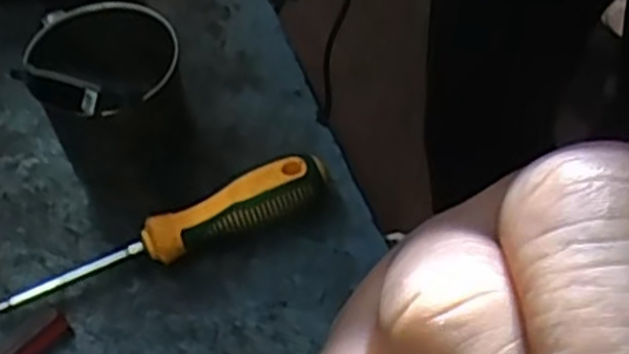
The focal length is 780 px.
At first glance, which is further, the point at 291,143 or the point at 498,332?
the point at 291,143

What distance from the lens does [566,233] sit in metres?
0.090

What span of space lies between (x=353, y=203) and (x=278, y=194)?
42 millimetres

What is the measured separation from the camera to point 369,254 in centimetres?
36.4

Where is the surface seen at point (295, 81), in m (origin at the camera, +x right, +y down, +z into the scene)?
(-0.011, -0.052, 0.427)

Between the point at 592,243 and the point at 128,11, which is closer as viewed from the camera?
the point at 592,243

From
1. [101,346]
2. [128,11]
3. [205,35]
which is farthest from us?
[205,35]

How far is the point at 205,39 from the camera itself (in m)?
0.447

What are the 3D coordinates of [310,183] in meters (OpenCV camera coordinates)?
(-0.002, 0.003, 0.359)

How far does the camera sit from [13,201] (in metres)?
0.382

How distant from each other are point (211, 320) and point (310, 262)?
5.3cm

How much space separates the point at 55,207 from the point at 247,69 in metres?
0.127

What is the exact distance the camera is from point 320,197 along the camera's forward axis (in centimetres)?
36.3

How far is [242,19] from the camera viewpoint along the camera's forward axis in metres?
0.451

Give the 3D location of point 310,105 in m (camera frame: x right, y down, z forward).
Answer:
(-0.002, -0.038, 0.417)

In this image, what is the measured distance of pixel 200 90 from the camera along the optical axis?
424mm

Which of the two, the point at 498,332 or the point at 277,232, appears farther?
the point at 277,232

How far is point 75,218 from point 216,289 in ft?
0.271

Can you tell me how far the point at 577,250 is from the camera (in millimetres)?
89

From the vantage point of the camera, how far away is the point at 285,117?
1.366 feet

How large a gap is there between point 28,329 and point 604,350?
29.6cm

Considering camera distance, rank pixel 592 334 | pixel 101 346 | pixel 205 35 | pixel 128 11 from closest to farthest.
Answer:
pixel 592 334 < pixel 101 346 < pixel 128 11 < pixel 205 35

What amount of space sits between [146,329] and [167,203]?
0.067 meters
